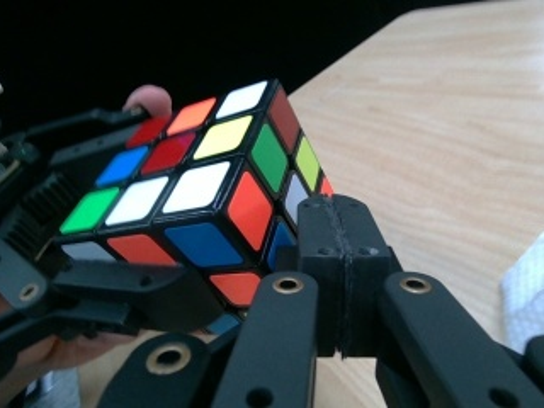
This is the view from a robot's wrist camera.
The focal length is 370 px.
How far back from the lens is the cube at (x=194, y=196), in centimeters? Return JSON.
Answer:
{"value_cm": 8.7}
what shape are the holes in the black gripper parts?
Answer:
round, like circles
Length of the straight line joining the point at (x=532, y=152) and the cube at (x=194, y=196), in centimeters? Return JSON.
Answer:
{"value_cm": 24.7}
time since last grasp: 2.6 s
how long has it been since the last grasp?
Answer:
it's been 2.6 seconds since the last grasp.
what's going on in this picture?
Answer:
a scrambled rubik's cube is held up between black gripper parts, with a hand partly visible on the left and a light wooden surface behind.
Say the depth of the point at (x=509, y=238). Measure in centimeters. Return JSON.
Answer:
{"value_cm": 19.8}
